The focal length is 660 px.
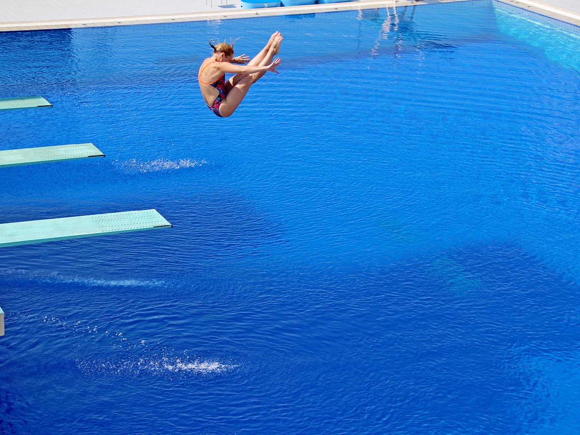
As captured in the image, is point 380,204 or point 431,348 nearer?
point 431,348

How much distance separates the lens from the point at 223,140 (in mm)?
11128

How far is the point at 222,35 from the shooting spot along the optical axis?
16160mm

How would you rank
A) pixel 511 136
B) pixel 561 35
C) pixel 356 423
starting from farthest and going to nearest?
pixel 561 35 → pixel 511 136 → pixel 356 423

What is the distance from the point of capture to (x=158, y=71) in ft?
45.8

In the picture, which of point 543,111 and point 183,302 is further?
point 543,111

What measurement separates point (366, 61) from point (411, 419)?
1068 centimetres

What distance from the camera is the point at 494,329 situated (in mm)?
7034

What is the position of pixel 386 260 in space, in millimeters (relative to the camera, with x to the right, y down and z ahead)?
(1181, 524, 8122)

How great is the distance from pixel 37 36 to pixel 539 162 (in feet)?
37.9

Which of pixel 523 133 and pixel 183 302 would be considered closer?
pixel 183 302

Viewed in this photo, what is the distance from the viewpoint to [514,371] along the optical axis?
21.3 ft

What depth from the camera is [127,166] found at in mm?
10131

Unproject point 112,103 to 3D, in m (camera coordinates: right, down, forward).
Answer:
(-3.31, -2.12, 12.29)

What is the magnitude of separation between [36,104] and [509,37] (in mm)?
12708

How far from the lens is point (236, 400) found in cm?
603

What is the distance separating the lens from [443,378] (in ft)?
21.0

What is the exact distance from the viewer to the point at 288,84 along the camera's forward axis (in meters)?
13.8

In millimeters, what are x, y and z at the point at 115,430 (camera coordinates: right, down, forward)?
(-1508, 1840, 5718)

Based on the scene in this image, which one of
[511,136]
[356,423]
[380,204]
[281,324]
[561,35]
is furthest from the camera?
[561,35]

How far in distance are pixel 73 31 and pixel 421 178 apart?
33.4 ft

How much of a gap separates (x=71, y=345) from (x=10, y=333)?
668 millimetres

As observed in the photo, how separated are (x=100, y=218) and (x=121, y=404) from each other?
218cm
